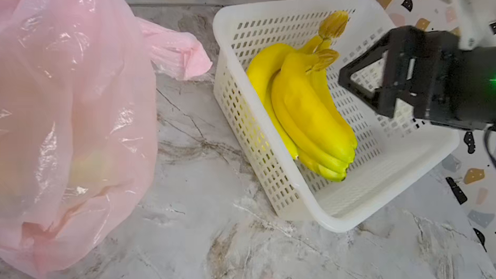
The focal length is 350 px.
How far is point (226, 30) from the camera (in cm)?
38.7
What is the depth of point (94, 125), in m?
0.237
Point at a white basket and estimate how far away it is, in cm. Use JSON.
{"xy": [402, 147], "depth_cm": 56.9}
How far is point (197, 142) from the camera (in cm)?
43.7
